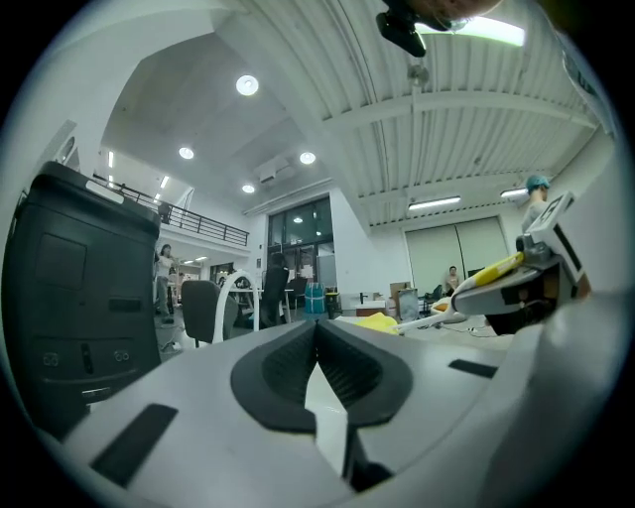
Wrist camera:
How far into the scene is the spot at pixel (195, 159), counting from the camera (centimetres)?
about 373.6 cm

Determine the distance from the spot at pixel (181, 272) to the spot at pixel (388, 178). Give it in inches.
about 268.2 in

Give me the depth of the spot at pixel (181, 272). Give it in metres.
about 4.283 m

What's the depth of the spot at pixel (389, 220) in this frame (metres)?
about 4.511 m

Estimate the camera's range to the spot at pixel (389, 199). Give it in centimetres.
about 287.3 cm

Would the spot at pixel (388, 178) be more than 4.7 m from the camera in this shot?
no

